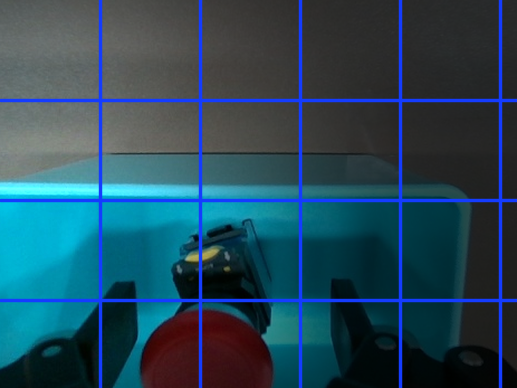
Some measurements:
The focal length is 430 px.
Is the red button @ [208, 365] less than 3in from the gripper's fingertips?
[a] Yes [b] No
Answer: [a] Yes
